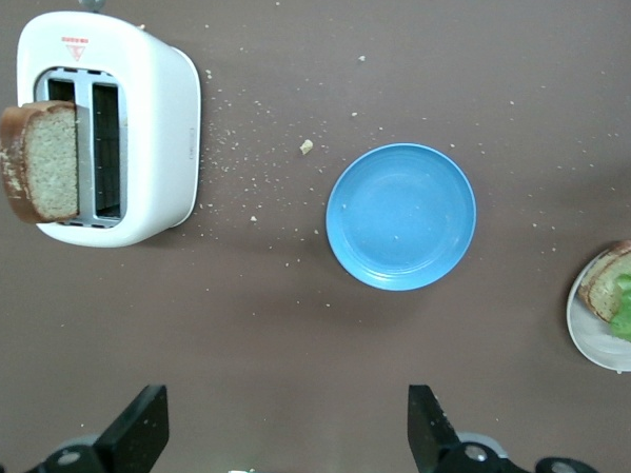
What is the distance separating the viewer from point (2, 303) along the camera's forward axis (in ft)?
1.977

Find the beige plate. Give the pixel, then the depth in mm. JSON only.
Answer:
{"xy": [595, 338], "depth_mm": 587}

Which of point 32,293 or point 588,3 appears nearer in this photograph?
point 588,3

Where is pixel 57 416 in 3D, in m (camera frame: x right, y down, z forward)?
(-0.412, 0.288, 0.643)

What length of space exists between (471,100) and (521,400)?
0.454 meters

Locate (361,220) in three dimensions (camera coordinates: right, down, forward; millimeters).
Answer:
(63, -21, 559)

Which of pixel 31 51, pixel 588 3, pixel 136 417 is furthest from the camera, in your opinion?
pixel 588 3

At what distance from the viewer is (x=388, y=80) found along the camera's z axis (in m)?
0.525

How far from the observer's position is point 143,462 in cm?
12.9

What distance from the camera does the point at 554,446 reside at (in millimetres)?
638

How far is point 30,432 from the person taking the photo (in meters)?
0.651

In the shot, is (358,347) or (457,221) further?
(358,347)

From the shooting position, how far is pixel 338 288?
0.588 m

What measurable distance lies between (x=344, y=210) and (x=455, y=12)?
0.928 ft

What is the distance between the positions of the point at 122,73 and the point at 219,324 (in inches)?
14.36

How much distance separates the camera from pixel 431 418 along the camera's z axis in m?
0.122

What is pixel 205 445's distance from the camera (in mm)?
650

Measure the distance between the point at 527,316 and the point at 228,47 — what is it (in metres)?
0.557
